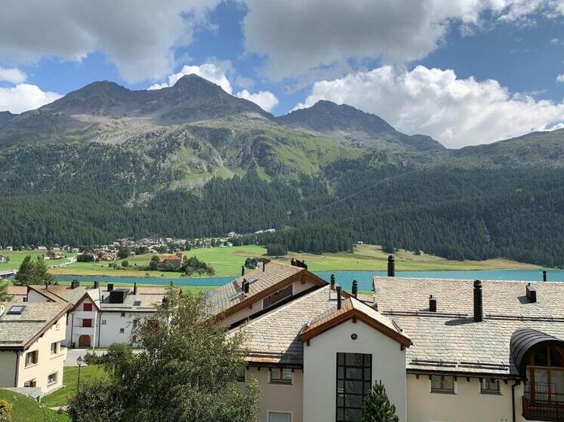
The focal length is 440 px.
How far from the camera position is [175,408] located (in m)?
15.9

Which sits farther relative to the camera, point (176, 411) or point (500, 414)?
point (500, 414)

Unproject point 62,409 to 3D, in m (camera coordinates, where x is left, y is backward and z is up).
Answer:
(13.89, -28.00, -12.60)

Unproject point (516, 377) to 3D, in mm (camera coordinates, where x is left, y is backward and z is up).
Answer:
(-10727, -20434, -7684)

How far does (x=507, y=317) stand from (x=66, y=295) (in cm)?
6652

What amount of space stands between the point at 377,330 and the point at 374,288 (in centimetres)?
815

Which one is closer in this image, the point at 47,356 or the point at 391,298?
the point at 391,298

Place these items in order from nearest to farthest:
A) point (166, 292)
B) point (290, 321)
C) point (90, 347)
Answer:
point (166, 292) < point (290, 321) < point (90, 347)

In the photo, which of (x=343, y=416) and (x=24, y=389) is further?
(x=24, y=389)

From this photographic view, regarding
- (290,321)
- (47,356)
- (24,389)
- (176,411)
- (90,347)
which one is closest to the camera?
(176,411)

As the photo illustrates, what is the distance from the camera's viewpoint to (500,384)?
2087 cm

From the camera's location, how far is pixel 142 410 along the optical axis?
15.9 meters

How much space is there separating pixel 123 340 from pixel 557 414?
58754 millimetres

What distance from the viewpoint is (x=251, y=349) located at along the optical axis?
21923 millimetres

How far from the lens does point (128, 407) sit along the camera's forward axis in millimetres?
16694

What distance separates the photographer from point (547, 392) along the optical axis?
20991 millimetres

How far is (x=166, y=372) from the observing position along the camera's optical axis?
1616 centimetres

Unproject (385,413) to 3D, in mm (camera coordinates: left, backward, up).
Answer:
(-4064, -17487, -7982)

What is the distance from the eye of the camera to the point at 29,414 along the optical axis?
2371 centimetres

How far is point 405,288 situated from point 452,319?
167 inches

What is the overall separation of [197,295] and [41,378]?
2487 cm

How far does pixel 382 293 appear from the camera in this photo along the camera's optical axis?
2763 centimetres

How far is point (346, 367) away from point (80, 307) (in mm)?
54770
